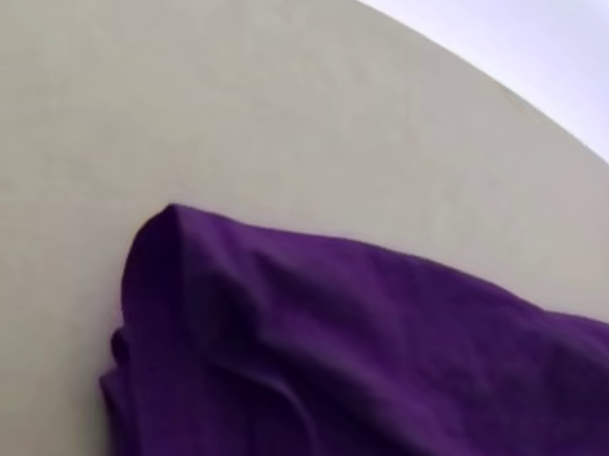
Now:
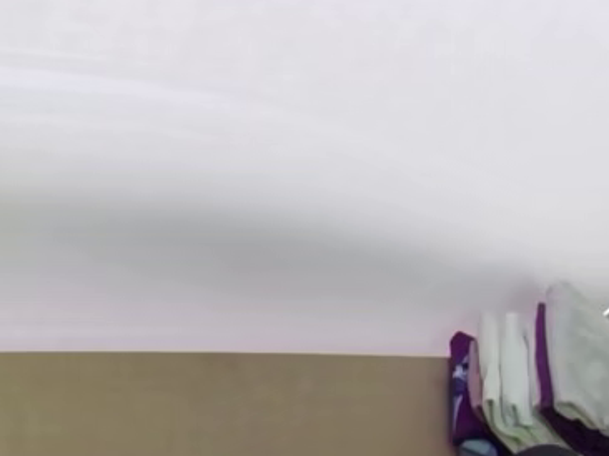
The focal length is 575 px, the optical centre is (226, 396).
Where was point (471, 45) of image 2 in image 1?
out of view
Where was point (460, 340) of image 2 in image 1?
out of view
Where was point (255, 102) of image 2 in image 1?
out of view
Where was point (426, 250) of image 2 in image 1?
out of view
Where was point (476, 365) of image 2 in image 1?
out of view
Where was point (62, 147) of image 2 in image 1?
out of view
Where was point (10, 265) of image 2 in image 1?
out of view
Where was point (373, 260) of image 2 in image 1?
out of view
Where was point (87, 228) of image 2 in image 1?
out of view
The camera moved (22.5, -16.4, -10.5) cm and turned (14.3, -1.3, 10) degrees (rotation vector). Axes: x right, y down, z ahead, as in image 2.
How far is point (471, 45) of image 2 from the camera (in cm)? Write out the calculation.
Same point in image 1: out of view, so can't triangulate
Estimated depth ≈ 37.5 cm
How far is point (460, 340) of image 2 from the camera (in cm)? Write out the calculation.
Same point in image 1: out of view, so can't triangulate
Estimated depth ≈ 74.7 cm
